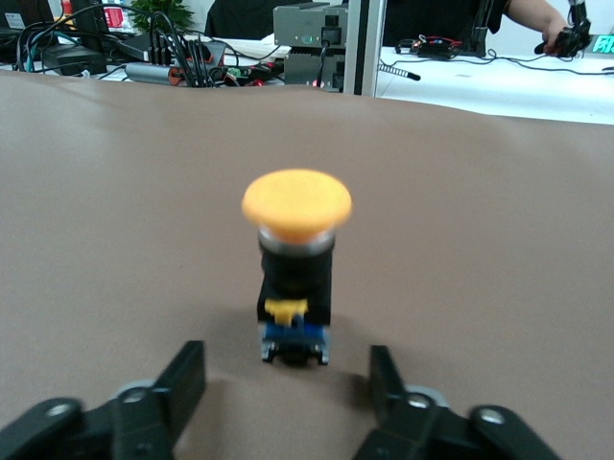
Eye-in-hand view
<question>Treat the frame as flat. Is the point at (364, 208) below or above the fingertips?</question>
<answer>Above</answer>
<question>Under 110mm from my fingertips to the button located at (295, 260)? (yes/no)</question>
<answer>Yes</answer>
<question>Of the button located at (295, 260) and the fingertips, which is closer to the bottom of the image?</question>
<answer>The fingertips</answer>
